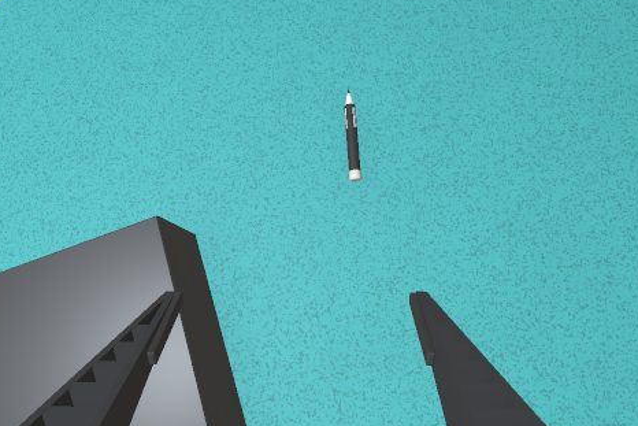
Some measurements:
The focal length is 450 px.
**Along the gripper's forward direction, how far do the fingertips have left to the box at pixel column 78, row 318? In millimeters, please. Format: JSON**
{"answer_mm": 104}

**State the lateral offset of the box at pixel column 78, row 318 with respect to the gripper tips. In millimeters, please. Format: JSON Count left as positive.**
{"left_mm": 152}

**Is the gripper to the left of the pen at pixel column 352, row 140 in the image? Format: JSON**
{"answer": true}

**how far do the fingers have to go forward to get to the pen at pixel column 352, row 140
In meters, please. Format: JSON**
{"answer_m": 0.243}

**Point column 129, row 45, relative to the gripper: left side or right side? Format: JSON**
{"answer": "left"}

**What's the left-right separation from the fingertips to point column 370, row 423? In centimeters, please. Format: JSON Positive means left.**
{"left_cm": -4.7}

